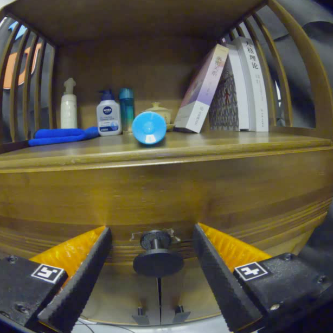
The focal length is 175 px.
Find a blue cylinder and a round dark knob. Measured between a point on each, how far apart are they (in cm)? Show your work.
Blue cylinder: pixel (149, 127), depth ≈ 15.2 cm
Round dark knob: pixel (157, 257), depth ≈ 9.9 cm
Gap across the image ≈ 10.7 cm
Depth gap = 15.2 - 9.9 = 5.3 cm
Total distance = sqrt(gap across the image^2 + depth gap^2) = sqrt(10.7^2 + 5.3^2) = 11.9 cm
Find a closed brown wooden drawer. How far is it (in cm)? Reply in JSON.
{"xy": [146, 201], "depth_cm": 13.3}
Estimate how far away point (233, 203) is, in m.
0.139
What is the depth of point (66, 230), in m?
0.136
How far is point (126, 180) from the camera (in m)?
0.128
